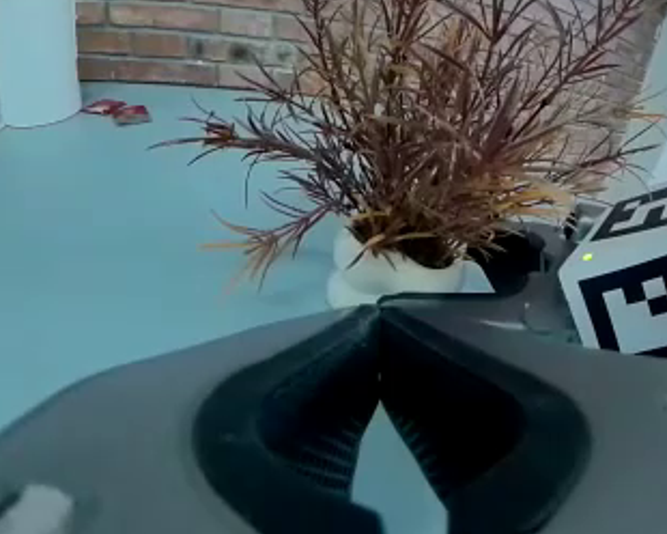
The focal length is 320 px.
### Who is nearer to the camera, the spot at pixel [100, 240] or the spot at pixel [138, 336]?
the spot at pixel [138, 336]

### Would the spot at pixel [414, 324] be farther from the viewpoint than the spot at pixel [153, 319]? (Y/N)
N

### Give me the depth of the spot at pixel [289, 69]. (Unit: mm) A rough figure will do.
604 mm

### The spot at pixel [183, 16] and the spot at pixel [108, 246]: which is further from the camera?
the spot at pixel [183, 16]

